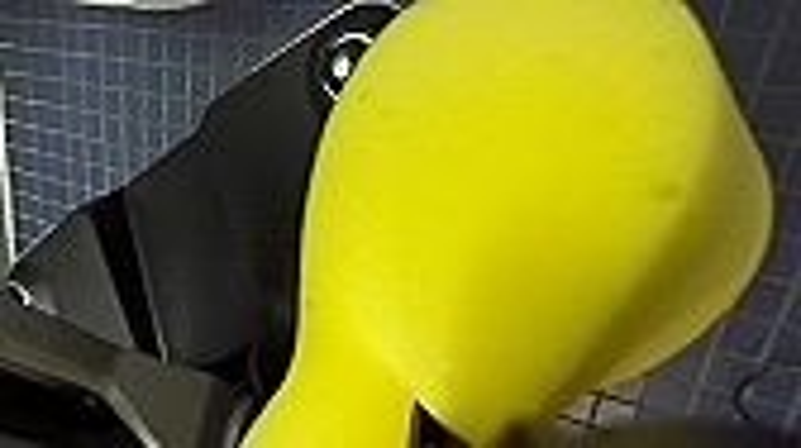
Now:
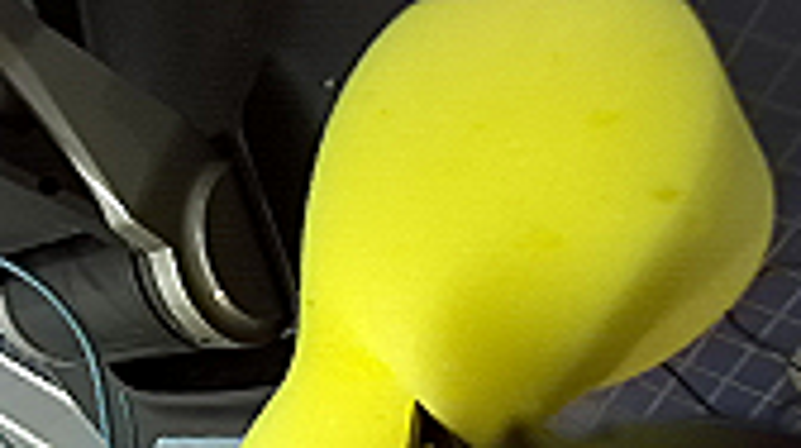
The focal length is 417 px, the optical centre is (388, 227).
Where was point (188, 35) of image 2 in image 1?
[216, 275]
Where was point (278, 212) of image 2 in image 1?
hidden
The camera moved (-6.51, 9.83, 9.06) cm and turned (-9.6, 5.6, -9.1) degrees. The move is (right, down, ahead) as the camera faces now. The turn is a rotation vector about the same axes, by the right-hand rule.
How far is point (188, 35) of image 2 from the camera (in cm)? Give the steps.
Match in image 1: (216, 275)
Lens distortion: small
With the camera's turn undone = (216, 275) rotated by (9.6, -5.6, 9.1) degrees = (166, 173)
Disparity in y = 173 - 35 = 138 px
Pixels from centre = 173 - 227 = -54 px
Depth = (focal length * move down - pixels from centre * move ahead) / disparity = (417 * 9.83 - (-54) * 9.06) / 138 = (4099.11 - (-489.24)) / 138 = 4588.35 / 138 = 33.2 cm
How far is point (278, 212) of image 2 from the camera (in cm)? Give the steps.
Match in image 1: hidden, so can't triangulate
Estimated depth ≈ 25.6 cm
